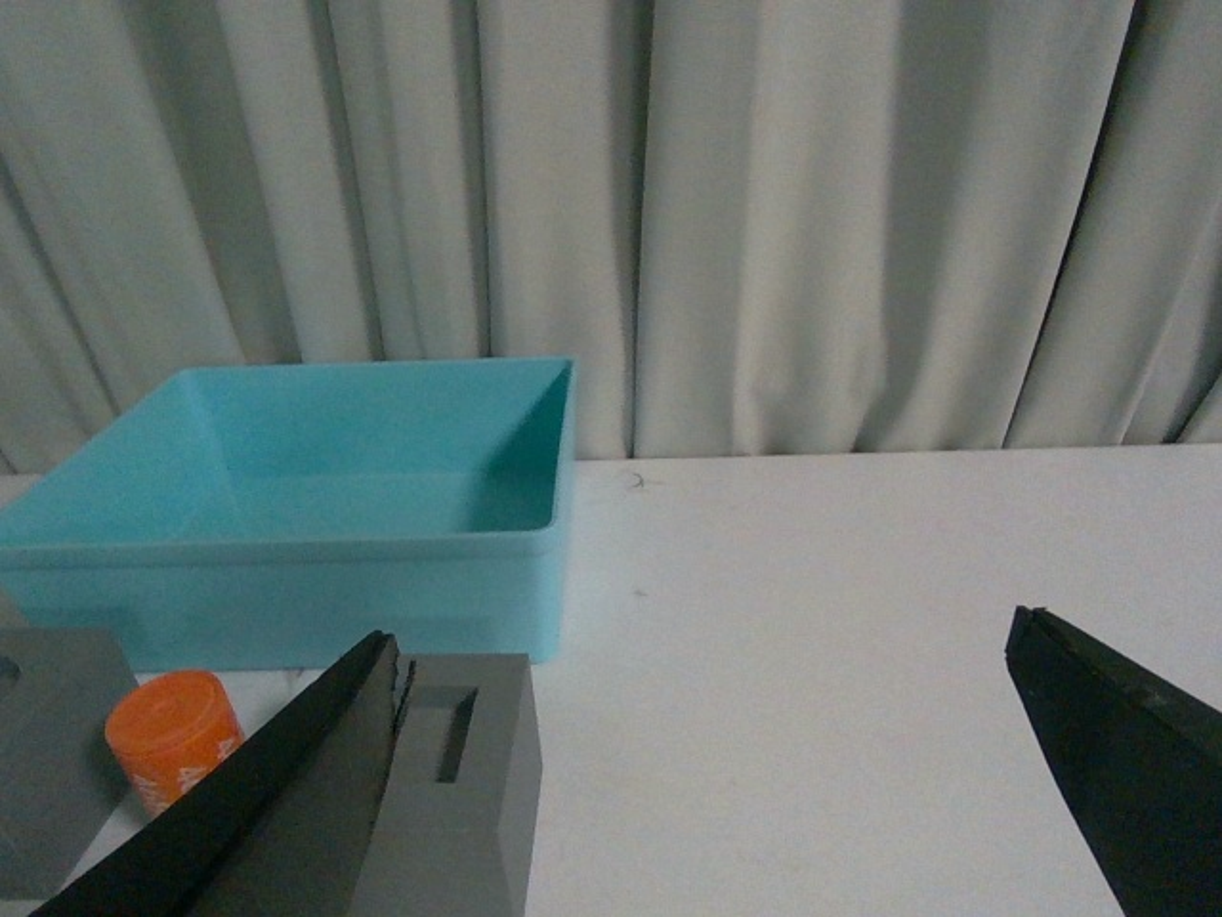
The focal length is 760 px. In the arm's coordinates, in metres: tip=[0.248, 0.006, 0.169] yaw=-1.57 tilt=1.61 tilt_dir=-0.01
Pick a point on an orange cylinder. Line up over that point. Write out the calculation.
Orange cylinder: pixel (172, 730)
Going straight down, the gripper lands: below the picture
Offset right in the picture ≈ -0.196 m
Offset up in the picture ≈ 0.149 m
Picture right, in the arm's axes = (cos(yaw), sin(yaw)) = (cos(-1.57), sin(-1.57)) = (0.001, -1.000)
Picture up, in the arm's axes = (-sin(yaw), cos(yaw)) = (1.000, 0.001)
Move = offset right × picture right + offset up × picture up = -0.196 × (0.001, -1.000) + 0.149 × (1.000, 0.001) = (0.149, 0.196) m
New position = tip + move = (0.248, 0.006) + (0.149, 0.196) = (0.397, 0.202) m
Length of the move = √(0.149² + 0.196²) = 0.246 m
Lined up to begin with (within 0.02 m)? 0.246 ≥ 0.02, so no
